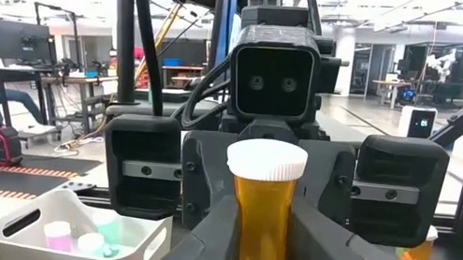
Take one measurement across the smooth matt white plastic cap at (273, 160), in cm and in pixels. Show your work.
Physical size ≈ 2.5 cm
Opposite edges: (227, 160), (306, 160)
Size in pixels = 306 - 227 = 79 px
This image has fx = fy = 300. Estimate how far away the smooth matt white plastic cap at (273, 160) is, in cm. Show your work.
Depth = focal length * physical size / size in pixels = 300 * 2.5 / 79 = 9.5 cm
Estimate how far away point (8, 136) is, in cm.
287.3
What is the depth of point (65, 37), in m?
4.270
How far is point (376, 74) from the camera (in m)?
4.579
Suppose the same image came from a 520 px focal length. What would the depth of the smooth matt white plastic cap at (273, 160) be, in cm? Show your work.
Depth = focal length * physical size / size in pixels = 520 * 2.5 / 79 = 16.5 cm
